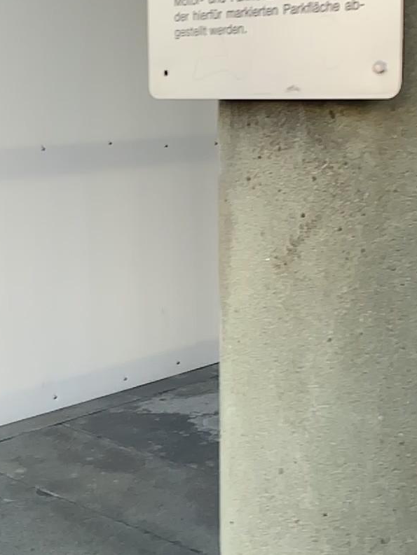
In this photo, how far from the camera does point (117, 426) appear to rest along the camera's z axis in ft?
14.8

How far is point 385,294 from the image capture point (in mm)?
1420

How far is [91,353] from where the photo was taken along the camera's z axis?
16.0 ft

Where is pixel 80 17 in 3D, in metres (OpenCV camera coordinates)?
(-0.54, -1.10, 4.64)

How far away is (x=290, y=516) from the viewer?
4.99 ft

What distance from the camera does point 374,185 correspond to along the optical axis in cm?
140

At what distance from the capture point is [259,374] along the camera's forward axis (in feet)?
4.95

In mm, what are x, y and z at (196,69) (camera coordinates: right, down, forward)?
(-16, -276, 1463)

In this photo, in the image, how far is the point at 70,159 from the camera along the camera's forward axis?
183 inches

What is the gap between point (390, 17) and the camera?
1309mm

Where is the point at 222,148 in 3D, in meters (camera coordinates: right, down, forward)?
(0.02, -0.17, 1.48)

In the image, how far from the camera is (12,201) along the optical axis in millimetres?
4475
